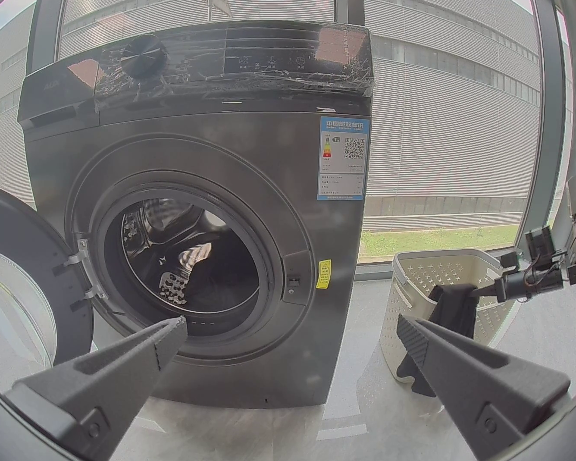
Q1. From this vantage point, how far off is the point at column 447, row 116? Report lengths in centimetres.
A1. 83.1 cm

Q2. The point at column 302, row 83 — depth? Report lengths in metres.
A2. 0.230 m

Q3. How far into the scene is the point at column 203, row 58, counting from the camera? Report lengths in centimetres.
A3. 21.3 cm

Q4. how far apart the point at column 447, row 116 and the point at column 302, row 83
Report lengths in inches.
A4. 39.9 in

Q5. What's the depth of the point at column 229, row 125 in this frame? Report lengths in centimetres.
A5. 25.4 cm

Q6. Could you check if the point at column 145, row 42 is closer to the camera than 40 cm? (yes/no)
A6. Yes

